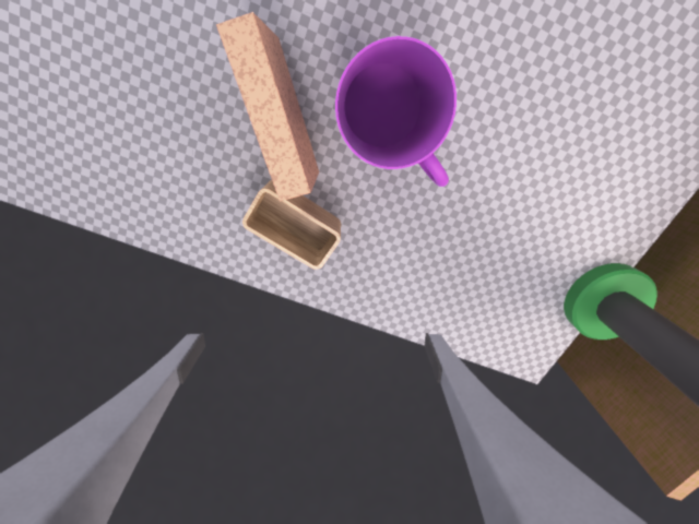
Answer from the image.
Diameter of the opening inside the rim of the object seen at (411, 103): 7.6 cm
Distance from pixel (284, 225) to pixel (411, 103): 16.8 cm
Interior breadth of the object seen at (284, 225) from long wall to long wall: 3.7 cm
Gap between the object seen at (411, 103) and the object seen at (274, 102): 3.3 cm
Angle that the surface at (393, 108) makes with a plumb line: 90 degrees
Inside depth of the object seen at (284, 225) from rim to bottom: 4.1 cm
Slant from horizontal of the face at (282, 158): 0 degrees
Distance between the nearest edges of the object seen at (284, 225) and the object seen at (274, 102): 1.0 cm
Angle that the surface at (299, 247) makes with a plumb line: 0 degrees
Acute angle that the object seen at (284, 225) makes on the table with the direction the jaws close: 33 degrees
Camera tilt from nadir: 24 degrees
